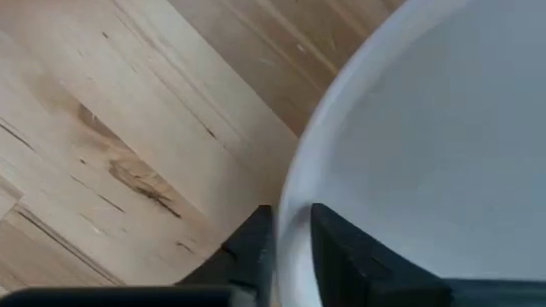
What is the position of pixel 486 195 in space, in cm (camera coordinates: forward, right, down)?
(10.9, 7.0, 1.4)

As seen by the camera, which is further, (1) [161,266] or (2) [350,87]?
(1) [161,266]

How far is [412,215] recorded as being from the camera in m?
0.111

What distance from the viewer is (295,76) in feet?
0.339

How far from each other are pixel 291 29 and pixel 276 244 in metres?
0.068

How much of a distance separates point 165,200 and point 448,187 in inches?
3.80

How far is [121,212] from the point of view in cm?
11.9

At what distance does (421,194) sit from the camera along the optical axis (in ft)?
0.357

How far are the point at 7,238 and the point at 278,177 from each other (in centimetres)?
11.0

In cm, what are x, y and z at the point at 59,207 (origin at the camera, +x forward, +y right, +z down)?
(11.9, -8.1, 2.0)

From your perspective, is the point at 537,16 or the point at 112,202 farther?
the point at 112,202

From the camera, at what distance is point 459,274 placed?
0.387 feet

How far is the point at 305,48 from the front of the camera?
3.97 inches

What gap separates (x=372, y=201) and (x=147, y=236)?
8.3 centimetres

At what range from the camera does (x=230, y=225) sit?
11.9cm

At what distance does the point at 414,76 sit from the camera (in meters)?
0.097

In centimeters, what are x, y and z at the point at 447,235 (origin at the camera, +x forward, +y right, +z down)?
(11.3, 6.0, 2.8)

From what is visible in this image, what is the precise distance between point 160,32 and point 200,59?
0.015 metres

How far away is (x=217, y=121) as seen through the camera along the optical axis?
10.8cm

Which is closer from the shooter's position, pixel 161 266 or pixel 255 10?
pixel 255 10

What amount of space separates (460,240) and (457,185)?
0.021 meters
